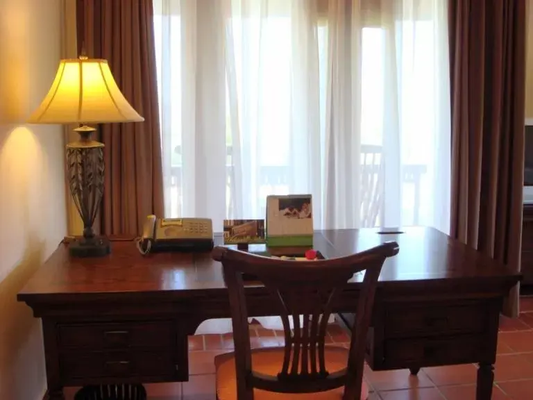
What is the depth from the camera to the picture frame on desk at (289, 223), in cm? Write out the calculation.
Opposite edges: (289, 194), (289, 246)
Real size parallel to the image plane ~ 19.9 cm
Size in pixels = 246 - 194 = 52 px
Focal length ~ 620 px
Distance = focal length * real size / size in pixels = 620 * 19.9 / 52 = 237.3 cm
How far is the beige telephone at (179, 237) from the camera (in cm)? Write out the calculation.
Opposite edges: (136, 241), (213, 236)
Real size parallel to the image plane ~ 29.0 cm
Size in pixels = sqrt((213 - 136)**2 + (241 - 236)**2) = 77 px
Distance = focal length * real size / size in pixels = 620 * 29.0 / 77 = 233.5 cm
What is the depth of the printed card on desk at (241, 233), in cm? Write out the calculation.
Opposite edges: (223, 231), (265, 231)
Real size parallel to the image plane ~ 16.1 cm
Size in pixels = 265 - 223 = 42 px
Distance = focal length * real size / size in pixels = 620 * 16.1 / 42 = 237.7 cm
